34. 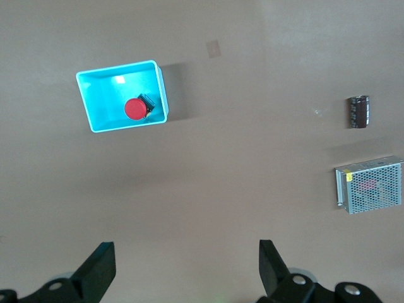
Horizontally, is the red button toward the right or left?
left
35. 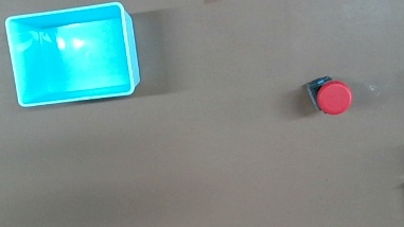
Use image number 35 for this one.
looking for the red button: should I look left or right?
right
